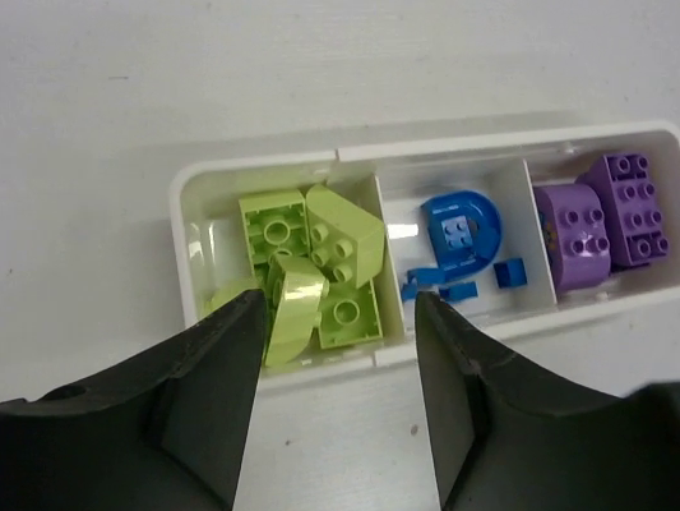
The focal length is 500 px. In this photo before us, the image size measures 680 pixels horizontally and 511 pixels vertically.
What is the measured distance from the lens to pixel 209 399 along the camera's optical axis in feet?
0.312

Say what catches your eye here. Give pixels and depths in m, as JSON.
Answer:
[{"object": "white tray", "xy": [440, 144], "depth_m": 0.237}]

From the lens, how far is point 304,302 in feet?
0.766

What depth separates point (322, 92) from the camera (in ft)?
0.969

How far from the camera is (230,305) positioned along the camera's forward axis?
0.130 m

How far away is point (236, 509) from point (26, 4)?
0.936ft

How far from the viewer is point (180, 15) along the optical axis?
0.285m

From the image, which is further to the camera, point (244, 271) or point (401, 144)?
point (244, 271)

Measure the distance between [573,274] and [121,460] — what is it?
0.831 feet

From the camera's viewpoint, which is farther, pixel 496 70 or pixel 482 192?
pixel 496 70

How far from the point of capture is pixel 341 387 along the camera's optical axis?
273 millimetres

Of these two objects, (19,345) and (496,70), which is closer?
(19,345)

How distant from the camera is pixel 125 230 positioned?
26.3 centimetres

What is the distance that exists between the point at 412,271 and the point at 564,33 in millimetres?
212

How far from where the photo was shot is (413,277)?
0.886 ft

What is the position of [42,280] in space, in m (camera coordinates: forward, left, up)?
(0.253, 0.146, -0.012)

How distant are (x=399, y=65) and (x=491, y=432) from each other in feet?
0.930

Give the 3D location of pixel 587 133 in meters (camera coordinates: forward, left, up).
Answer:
(0.255, -0.131, 0.064)
